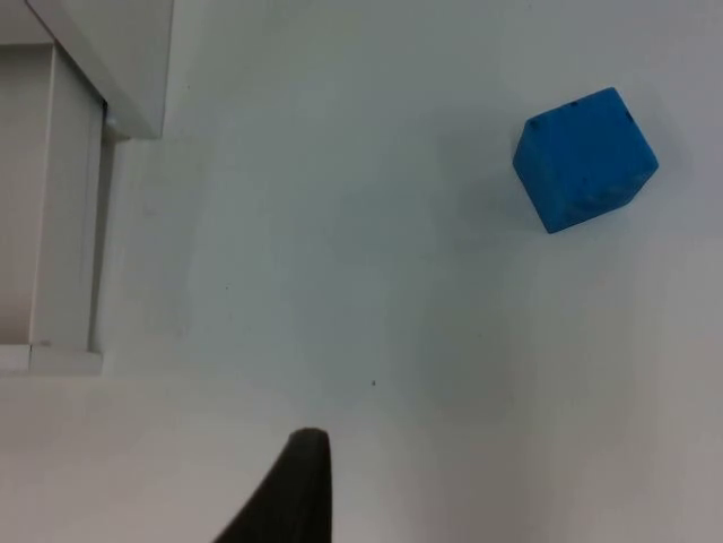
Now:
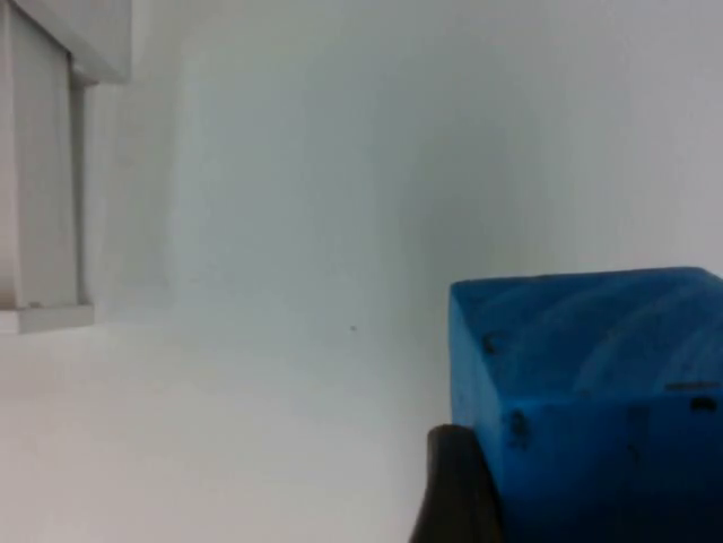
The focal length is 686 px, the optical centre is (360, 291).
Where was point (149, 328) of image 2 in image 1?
[159, 380]
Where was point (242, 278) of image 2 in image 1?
[259, 332]
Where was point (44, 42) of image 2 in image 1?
[83, 89]
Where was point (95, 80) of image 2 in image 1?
[127, 136]
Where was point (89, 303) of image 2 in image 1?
[98, 352]
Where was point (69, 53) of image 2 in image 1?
[105, 104]
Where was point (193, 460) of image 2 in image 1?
[194, 525]
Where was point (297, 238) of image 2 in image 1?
[318, 293]
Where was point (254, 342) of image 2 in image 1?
[268, 398]
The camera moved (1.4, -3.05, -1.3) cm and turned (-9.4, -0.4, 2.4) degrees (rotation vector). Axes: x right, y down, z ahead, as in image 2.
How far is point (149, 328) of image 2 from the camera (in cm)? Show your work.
Match in image 1: (159, 380)
Lens distortion: small
With the camera's turn undone = (159, 380) rotated by (9.4, 0.4, -2.4) degrees = (167, 275)
Shift in y = 275 - 328 = -53 px
Pixels from centre = 275 - 291 = -16 px
Depth = (focal length · move down - pixels from centre · move ahead) / shift = (686 · (-3.05) - (-16) · (-1.3)) / (-53) = (-2092.3 - 20.8) / (-53) = -2113.1 / (-53) = 39.9 cm
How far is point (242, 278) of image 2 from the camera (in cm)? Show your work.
Match in image 1: (259, 332)
Lens distortion: small
With the camera's turn undone = (259, 332) rotated by (9.4, 0.4, -2.4) degrees = (263, 223)
Shift in y = 223 - 278 = -55 px
Pixels from centre = 223 - 291 = -68 px
Depth = (focal length · move down - pixels from centre · move ahead) / shift = (686 · (-3.05) - (-68) · (-1.3)) / (-55) = (-2092.3 - 88.4) / (-55) = -2180.7 / (-55) = 39.6 cm
